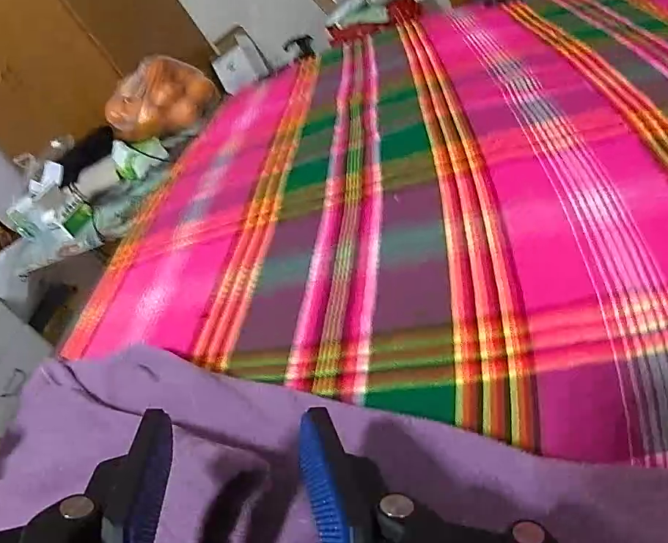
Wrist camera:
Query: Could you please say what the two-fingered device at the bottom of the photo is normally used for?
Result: Gripping and picking up objects
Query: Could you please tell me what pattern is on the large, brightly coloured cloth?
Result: Plaid with multicoloured stripes
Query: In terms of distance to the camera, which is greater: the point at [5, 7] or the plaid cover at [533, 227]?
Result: Looks like the point at [5, 7].
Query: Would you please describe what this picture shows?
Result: A gripper with two dark fingers is over a purple fabric item lying at the edge of a bright pink, green and orange plaid cloth, with a bag of round orange items and assorted clutter in the background.
